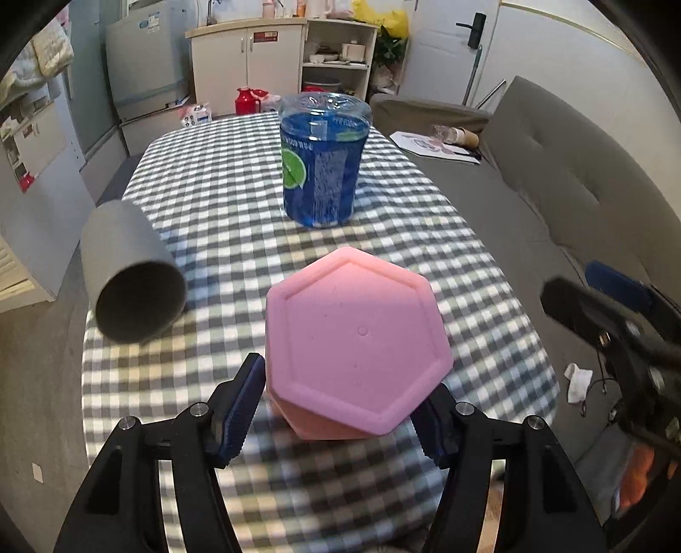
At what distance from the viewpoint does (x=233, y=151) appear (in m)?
0.307

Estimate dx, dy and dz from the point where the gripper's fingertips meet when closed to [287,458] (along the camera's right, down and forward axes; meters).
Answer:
(-0.025, 0.063, -0.001)

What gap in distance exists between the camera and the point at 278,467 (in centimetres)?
12.6

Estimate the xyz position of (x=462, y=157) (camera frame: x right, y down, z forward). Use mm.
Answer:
(507, -516, 821)

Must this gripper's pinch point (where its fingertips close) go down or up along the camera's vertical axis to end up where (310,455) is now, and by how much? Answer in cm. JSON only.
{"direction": "down", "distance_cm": 6.2}

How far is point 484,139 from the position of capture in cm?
85.5

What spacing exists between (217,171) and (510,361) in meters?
0.370

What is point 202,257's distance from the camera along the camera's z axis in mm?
203

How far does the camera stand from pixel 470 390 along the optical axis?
0.530 feet

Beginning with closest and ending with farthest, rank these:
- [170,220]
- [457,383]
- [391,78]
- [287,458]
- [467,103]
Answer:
[287,458] → [457,383] → [170,220] → [467,103] → [391,78]

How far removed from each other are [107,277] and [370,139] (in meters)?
0.384

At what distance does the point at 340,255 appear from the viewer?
0.246 feet

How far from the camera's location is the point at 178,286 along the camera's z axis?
16.0 cm

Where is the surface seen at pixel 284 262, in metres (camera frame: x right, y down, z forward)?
(-0.038, -0.023, 0.208)

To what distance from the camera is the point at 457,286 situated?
211 millimetres

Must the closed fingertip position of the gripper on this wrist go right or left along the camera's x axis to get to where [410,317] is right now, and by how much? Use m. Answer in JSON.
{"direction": "right", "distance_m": 0.022}

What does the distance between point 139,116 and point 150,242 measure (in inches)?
73.47

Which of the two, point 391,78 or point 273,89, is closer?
point 273,89

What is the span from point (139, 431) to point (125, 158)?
2.083 metres

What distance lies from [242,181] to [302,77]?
1799mm

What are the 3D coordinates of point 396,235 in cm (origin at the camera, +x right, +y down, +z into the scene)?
(6.1, -5.2, 23.6)

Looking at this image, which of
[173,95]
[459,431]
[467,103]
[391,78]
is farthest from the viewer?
[391,78]

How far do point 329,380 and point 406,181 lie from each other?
0.299 meters

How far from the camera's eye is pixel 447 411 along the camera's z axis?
7.5 cm

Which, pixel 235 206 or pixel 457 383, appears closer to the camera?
pixel 457 383

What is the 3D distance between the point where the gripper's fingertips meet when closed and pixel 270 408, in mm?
54
